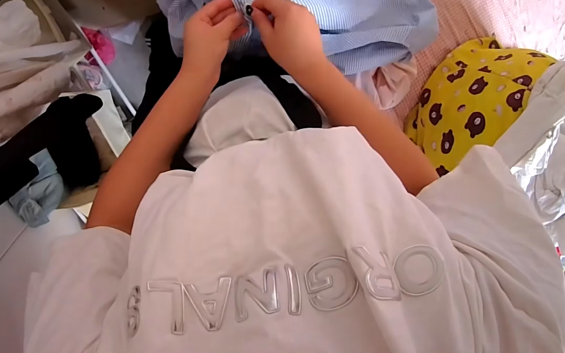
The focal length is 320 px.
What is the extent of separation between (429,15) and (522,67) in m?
0.207

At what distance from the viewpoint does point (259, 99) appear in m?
0.352

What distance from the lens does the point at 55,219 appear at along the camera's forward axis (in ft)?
2.413

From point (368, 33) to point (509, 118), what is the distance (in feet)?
0.915

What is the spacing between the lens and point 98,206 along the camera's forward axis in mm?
313

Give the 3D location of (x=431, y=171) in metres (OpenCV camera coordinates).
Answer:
(0.184, -0.002, 0.367)

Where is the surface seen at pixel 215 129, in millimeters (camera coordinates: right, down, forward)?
(-72, -50, 338)

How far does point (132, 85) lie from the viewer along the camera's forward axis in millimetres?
1043

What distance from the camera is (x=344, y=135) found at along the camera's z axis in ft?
0.809

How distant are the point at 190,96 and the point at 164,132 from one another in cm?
4.9

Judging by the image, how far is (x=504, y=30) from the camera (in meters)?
0.699

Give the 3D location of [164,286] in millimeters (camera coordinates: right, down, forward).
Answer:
(-66, 65, 171)

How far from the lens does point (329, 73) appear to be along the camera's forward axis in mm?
331

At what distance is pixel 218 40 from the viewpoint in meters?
0.335

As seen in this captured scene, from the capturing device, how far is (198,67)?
1.093ft

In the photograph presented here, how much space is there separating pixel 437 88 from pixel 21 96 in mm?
803

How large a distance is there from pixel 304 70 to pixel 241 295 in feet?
0.794

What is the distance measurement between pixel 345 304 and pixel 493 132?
17.48 inches
